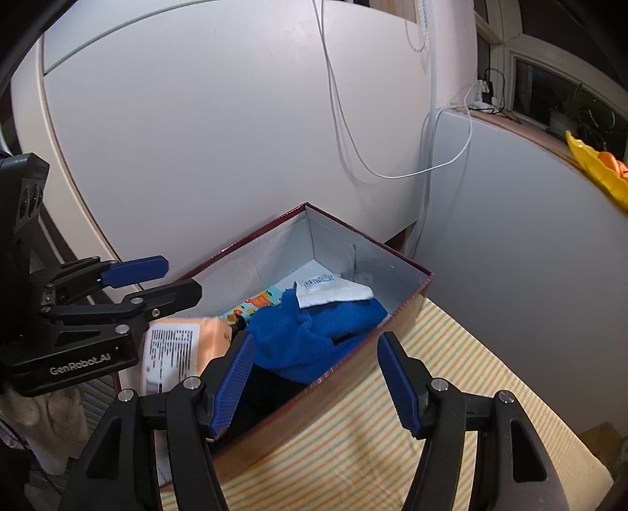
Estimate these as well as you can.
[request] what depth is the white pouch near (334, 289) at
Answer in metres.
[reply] 0.234
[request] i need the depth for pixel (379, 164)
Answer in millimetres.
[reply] 410
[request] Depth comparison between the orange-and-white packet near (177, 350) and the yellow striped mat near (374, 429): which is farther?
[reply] yellow striped mat
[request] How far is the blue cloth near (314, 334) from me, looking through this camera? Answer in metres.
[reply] 0.188
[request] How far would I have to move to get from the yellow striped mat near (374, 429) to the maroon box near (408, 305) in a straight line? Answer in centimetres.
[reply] 13.5
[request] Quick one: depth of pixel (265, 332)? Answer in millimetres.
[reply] 218
